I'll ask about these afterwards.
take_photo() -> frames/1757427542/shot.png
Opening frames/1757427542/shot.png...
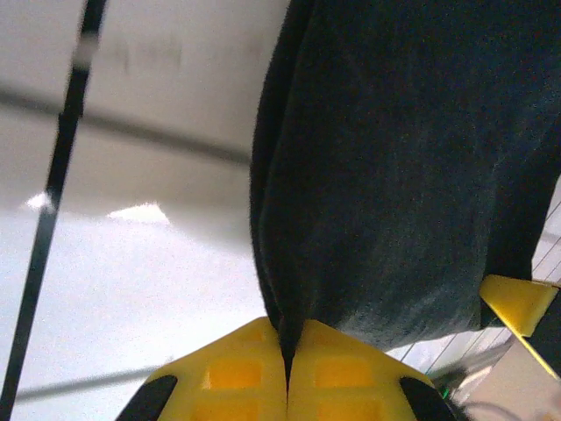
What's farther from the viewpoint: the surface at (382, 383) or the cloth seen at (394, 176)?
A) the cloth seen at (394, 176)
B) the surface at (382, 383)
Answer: A
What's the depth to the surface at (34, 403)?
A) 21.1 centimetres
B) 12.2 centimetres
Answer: B
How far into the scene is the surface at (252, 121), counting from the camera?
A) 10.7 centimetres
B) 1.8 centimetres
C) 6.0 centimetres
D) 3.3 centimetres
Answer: A
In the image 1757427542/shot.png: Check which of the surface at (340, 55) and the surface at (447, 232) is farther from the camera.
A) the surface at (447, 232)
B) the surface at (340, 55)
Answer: A
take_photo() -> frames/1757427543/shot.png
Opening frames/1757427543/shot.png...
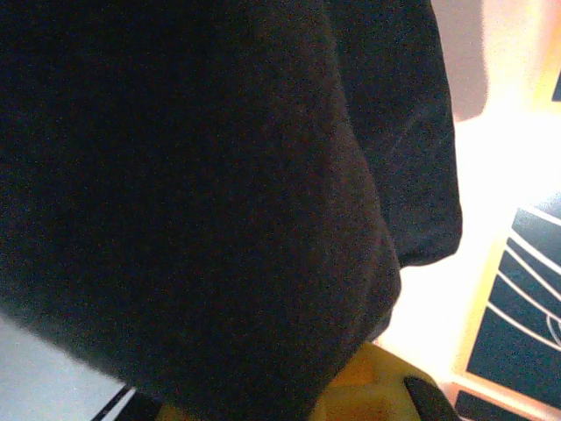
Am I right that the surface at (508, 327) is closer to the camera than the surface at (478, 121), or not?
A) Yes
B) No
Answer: B
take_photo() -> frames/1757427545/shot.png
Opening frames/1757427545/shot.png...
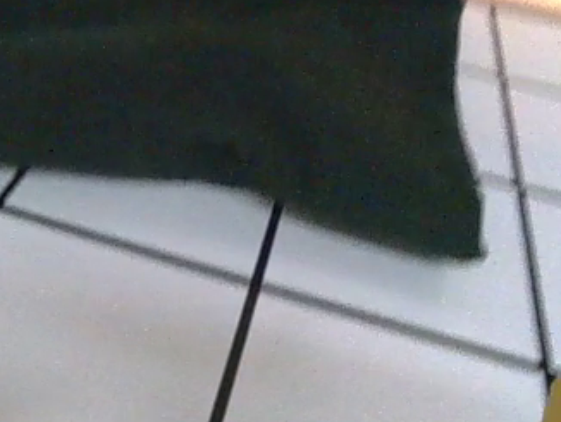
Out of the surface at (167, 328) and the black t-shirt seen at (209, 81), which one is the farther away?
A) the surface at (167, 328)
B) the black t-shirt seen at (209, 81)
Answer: B
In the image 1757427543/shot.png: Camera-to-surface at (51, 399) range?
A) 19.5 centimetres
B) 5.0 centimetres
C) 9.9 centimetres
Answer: C
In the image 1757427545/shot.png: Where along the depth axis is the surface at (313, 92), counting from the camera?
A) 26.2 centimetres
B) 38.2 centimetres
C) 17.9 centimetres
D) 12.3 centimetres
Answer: A
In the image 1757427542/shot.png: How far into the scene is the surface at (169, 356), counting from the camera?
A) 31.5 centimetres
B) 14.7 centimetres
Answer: B
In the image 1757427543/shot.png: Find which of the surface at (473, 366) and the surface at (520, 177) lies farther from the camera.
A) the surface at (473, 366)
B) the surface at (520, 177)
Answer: A
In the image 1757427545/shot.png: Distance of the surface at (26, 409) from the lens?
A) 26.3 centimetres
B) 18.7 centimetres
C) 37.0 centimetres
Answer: B
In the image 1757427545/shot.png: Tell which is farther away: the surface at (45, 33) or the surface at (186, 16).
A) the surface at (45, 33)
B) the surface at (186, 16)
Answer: B
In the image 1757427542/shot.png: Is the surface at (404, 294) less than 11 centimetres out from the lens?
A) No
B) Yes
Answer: A
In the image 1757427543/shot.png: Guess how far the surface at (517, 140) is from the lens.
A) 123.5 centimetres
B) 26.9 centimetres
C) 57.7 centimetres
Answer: B
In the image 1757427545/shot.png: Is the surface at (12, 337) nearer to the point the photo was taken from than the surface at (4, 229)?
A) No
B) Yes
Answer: B
